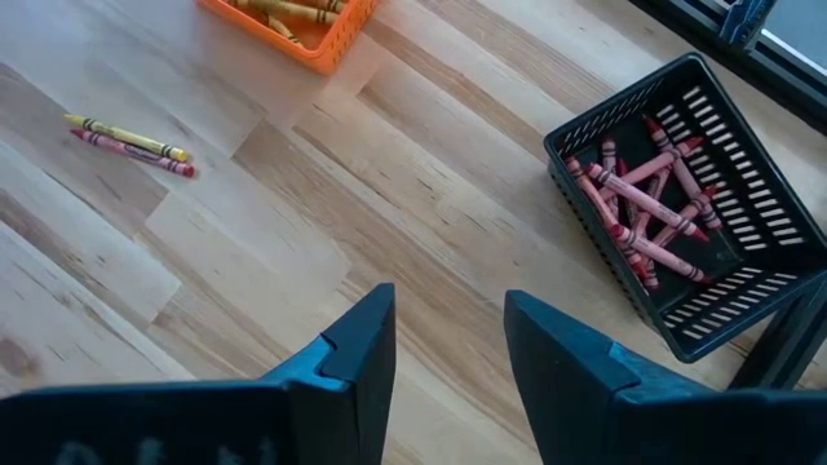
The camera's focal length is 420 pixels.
- Based on the photo, which is farther from the gripper's fingertips: the black basket at (763,260) or the yellow crayon at (79,122)? Answer in JSON.
- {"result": "yellow crayon"}
- As seen from the wrist camera, should the red crayon at (659,211) be pushed left or right so that it lines up with the gripper? Answer in JSON.
- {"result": "left"}
- Would going 10 centimeters forward leave the gripper's fingertips short of the orange basket at (326,39)? Answer in JSON.
- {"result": true}
- In this photo, which way must the black basket at (763,260) travel vertically to reach the orange basket at (326,39): up or down? Answer in JSON.
- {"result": "up"}
- Is the red crayon at (659,211) down or up from the orange basket at (326,39), going by the image? Answer in JSON.
- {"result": "down"}
- The gripper won't move. Which way, right or left in this image, does the orange basket at (326,39) have to travel to get in line with it? Answer in JSON.
- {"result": "right"}
